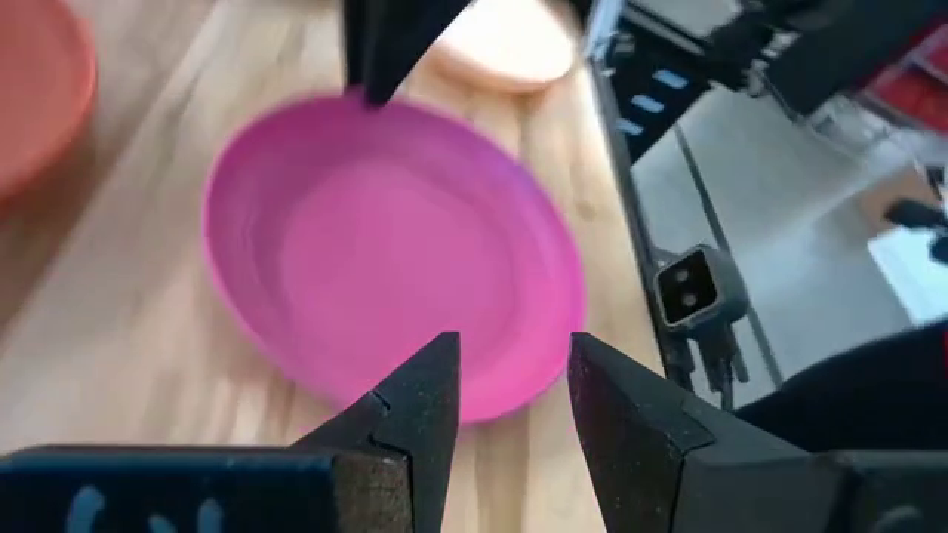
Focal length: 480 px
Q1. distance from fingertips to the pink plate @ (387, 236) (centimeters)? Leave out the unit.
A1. 16.6

